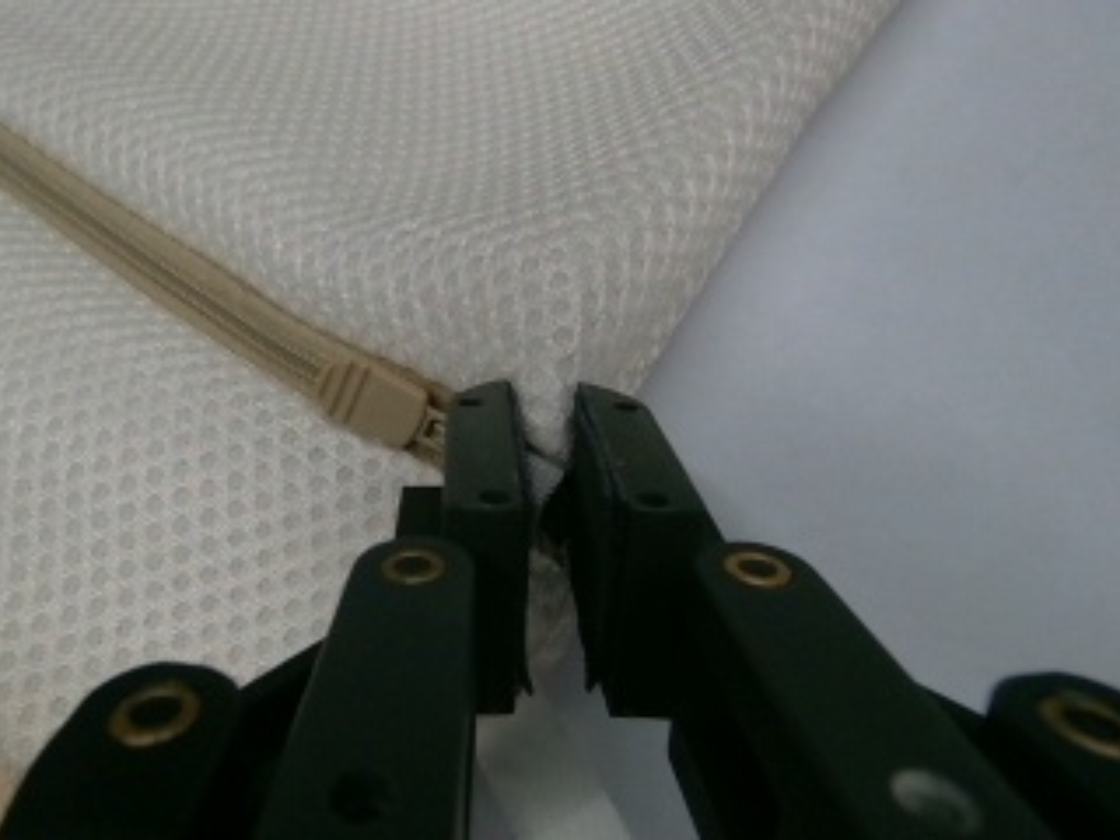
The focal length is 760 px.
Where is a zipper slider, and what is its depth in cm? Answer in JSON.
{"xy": [369, 397], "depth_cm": 11.9}
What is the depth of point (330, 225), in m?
0.134
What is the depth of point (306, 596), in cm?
10.9
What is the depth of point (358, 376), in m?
0.120
